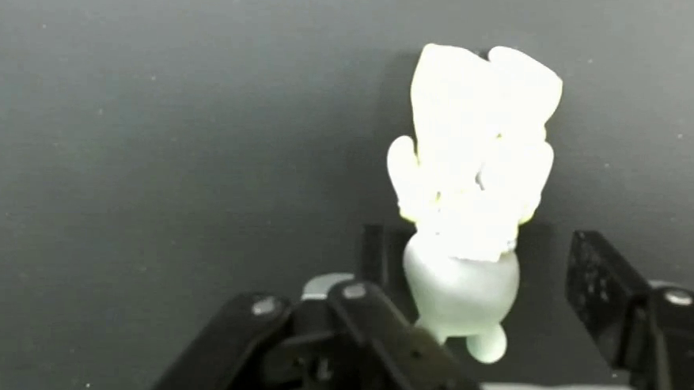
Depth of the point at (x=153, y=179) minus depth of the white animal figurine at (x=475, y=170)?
3.3 centimeters

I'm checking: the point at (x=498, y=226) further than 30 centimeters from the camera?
no

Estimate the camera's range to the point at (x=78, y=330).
20.7 centimeters

